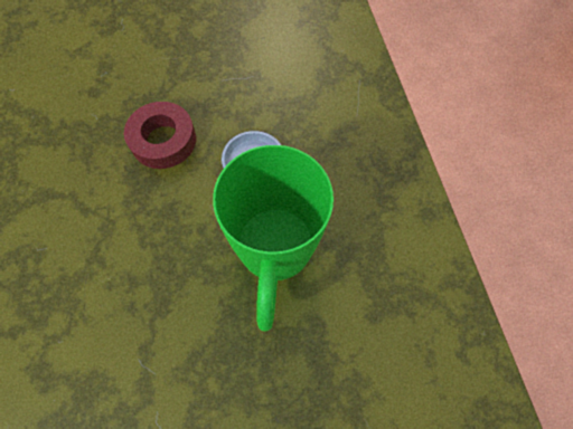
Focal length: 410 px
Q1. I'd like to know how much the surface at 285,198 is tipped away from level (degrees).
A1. 85 deg

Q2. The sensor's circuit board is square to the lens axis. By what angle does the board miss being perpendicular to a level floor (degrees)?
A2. 67 deg

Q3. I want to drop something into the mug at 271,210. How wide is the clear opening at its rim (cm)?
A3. 7cm

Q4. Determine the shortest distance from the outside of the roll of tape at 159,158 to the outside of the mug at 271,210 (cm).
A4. 9cm

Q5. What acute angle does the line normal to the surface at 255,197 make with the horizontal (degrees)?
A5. 5 deg

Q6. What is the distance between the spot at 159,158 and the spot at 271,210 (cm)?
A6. 11cm

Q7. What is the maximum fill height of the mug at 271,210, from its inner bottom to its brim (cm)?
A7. 9cm

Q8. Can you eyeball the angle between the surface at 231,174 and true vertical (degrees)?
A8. 2 deg

